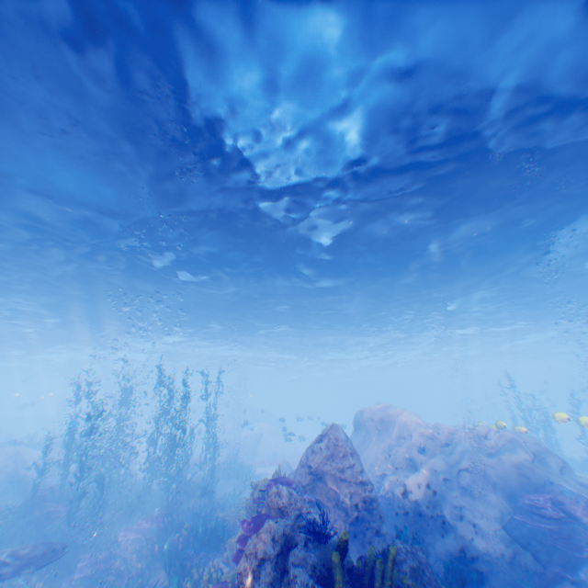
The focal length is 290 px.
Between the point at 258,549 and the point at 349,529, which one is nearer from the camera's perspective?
the point at 258,549

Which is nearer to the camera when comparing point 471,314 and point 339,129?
point 339,129

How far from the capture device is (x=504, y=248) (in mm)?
15203

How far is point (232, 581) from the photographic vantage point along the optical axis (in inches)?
287

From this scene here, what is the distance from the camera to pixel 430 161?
31.5 feet

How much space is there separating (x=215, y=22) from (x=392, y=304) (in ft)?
66.8

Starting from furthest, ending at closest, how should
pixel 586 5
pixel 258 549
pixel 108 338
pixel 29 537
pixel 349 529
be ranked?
pixel 108 338 → pixel 29 537 → pixel 349 529 → pixel 586 5 → pixel 258 549

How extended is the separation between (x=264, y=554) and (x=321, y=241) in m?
11.4

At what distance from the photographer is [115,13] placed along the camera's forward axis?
583 centimetres

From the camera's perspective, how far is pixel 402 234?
1367 cm

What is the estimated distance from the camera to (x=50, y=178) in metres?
9.80

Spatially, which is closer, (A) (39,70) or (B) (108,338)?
(A) (39,70)

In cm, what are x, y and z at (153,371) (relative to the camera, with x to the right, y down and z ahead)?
(-2588, 1434, 5431)

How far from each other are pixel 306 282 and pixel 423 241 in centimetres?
714

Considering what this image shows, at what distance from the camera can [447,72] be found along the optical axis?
7.05 m

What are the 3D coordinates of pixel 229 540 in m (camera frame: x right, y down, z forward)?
(-2.18, 8.32, 9.91)

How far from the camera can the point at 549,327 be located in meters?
31.8

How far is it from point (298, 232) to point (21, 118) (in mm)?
9402

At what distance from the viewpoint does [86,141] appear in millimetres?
8531

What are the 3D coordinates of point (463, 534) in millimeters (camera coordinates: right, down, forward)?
(6108, 8657, 10594)

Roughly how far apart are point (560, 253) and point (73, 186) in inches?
897

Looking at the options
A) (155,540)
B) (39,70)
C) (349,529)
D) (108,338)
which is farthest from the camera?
(108,338)

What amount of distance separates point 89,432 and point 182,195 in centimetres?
1083
